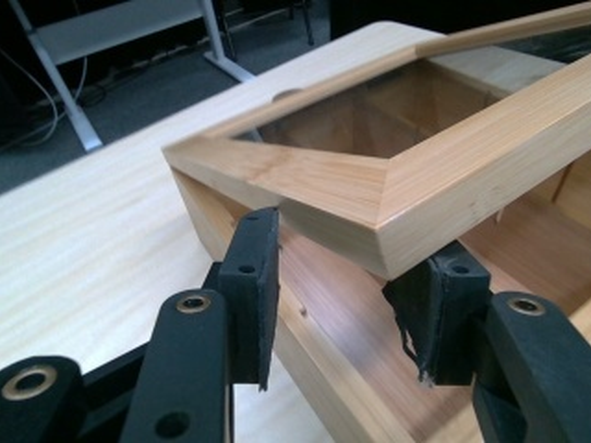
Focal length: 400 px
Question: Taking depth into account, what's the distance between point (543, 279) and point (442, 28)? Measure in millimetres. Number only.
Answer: 1232

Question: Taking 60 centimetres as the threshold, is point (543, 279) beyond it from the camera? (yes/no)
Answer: no

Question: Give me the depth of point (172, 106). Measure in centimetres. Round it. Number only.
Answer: 194

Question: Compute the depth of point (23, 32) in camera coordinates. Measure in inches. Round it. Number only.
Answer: 65

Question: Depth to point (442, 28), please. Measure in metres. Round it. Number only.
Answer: 1.25

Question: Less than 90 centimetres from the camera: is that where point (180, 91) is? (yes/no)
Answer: no

